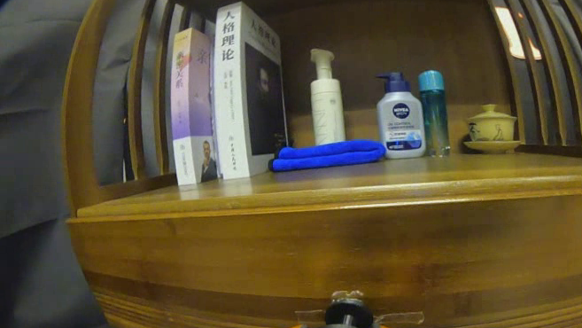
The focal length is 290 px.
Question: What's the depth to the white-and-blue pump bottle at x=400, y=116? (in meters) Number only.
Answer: 0.358

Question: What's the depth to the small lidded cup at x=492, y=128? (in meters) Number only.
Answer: 0.330

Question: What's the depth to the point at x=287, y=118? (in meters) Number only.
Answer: 0.514

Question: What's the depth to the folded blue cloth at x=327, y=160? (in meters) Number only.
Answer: 0.332

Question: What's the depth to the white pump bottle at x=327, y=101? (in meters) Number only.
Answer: 0.392

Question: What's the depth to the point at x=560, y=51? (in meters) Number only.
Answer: 0.213

